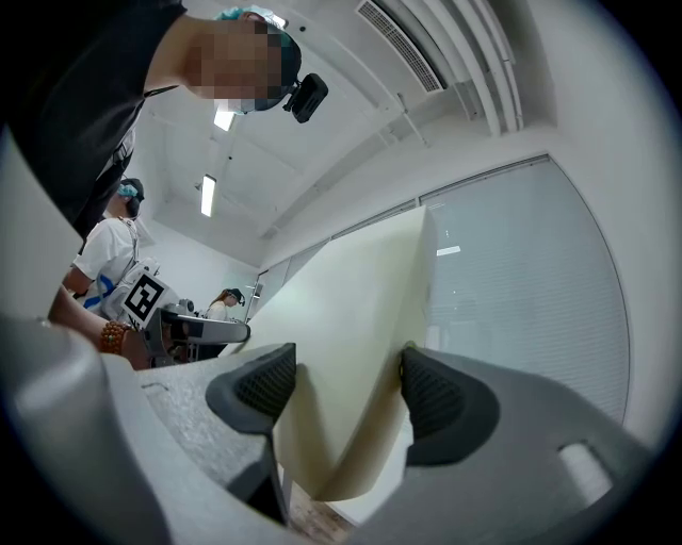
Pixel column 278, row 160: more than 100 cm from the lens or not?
Yes.
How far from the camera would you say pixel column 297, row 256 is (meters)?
2.53 m.
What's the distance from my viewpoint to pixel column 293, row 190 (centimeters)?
275 cm.
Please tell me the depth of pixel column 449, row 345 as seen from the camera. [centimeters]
70 cm.
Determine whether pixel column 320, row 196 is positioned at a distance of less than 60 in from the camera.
No.
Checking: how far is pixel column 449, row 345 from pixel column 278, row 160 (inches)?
119 in.
